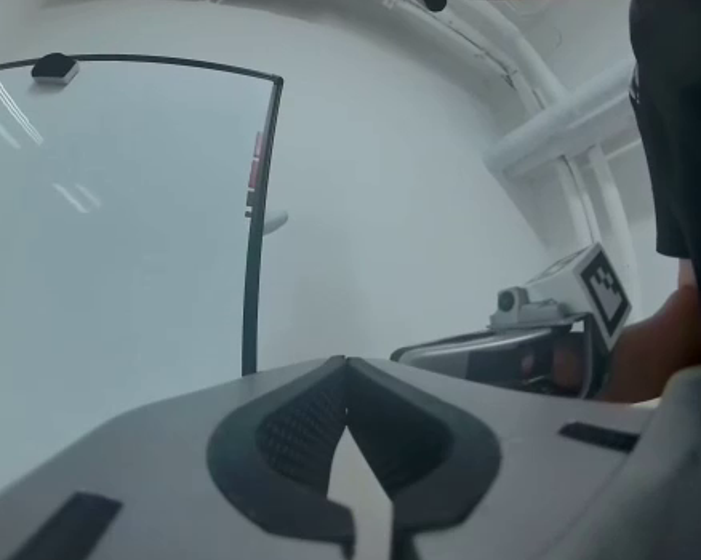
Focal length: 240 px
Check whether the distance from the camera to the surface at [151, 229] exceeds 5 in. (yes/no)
Yes
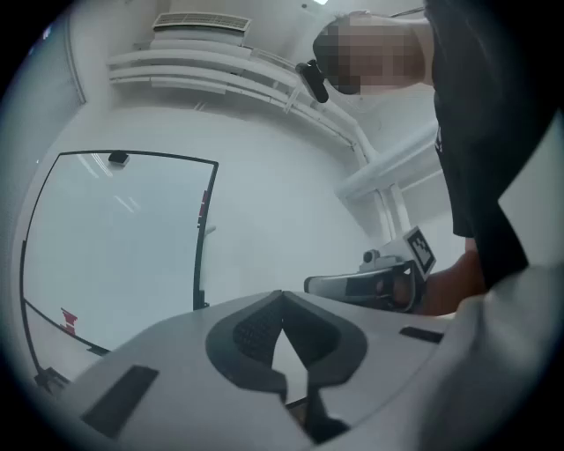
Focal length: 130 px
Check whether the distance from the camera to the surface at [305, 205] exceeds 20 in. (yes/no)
Yes
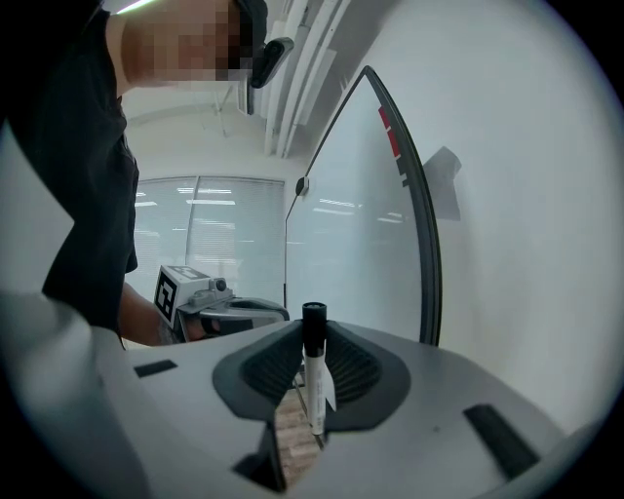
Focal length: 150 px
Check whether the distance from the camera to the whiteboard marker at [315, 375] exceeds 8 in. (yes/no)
No
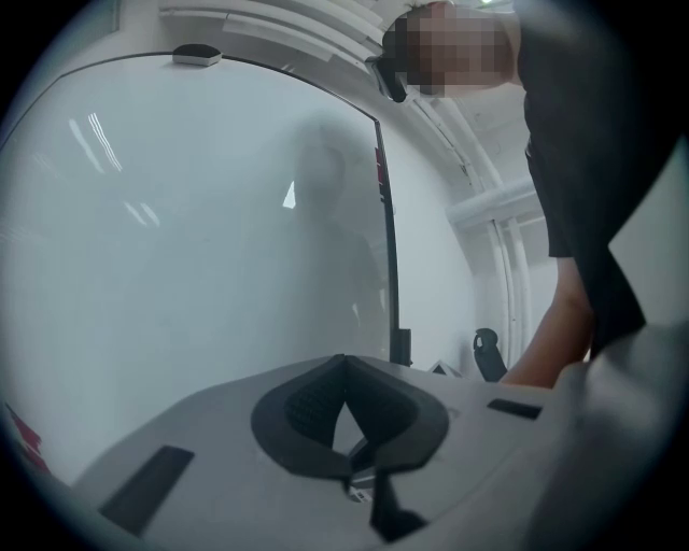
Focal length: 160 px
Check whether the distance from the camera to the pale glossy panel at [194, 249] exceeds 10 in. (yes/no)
No
